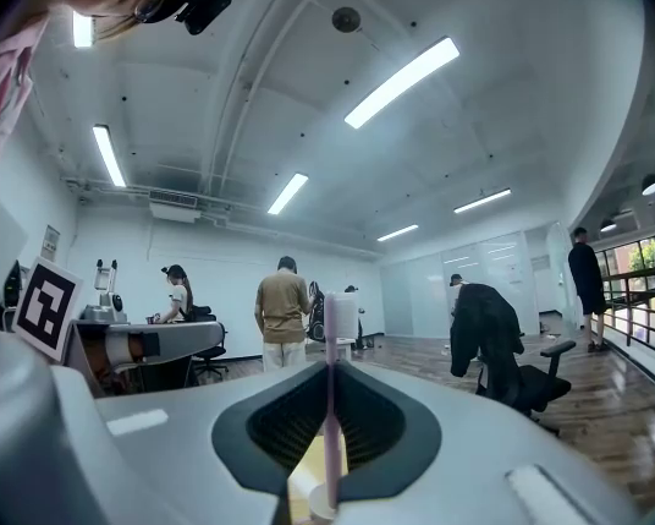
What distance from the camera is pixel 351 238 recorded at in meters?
5.406

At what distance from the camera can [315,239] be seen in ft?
15.043

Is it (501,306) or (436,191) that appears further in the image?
(436,191)

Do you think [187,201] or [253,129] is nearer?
[253,129]

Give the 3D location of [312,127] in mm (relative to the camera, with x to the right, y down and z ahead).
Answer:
(-235, -1968, 2397)

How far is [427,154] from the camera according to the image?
2809mm

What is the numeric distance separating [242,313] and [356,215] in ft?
12.044

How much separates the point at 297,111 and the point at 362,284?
4.452 metres

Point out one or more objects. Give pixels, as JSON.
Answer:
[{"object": "cup", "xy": [320, 504]}, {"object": "toothbrush", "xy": [329, 431]}]

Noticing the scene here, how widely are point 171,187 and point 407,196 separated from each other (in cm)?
507.3

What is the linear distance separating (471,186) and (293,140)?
3845 mm

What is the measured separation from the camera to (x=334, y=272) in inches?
195.32

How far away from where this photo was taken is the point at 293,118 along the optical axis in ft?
7.299

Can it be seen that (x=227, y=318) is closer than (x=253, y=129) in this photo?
No

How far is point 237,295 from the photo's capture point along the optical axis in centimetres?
356.5

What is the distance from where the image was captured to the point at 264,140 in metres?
2.522

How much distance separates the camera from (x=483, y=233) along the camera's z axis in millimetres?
3493

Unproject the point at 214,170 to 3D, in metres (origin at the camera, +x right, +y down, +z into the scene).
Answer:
(-1.989, -1.633, 2.835)
